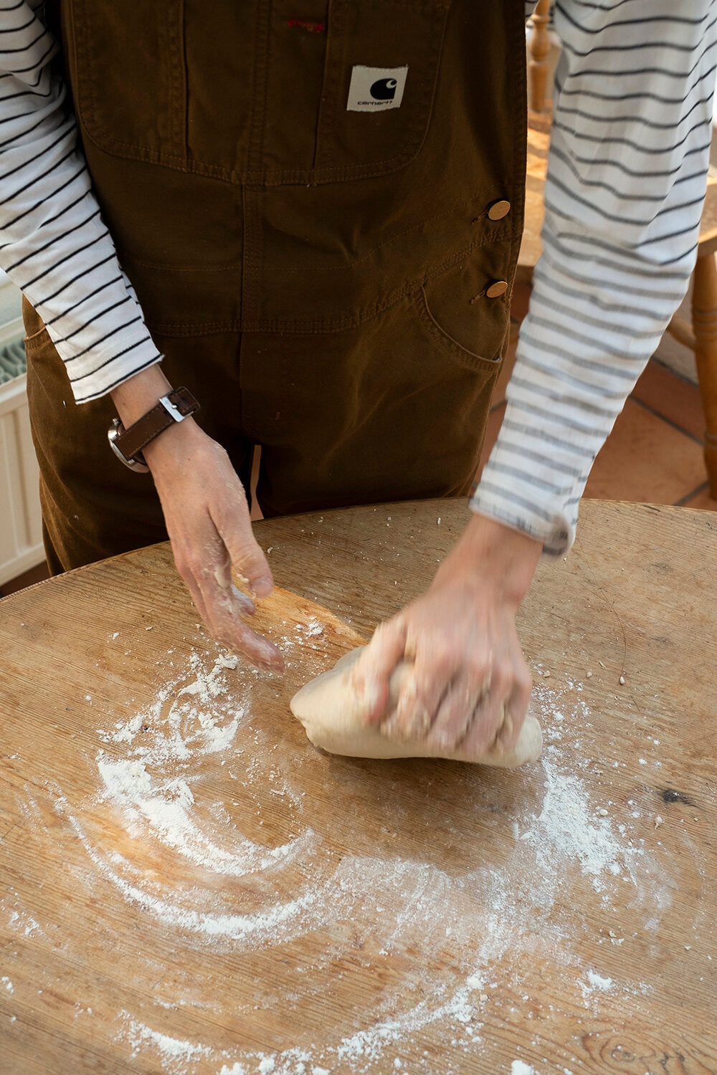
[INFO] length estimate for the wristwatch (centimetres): 7
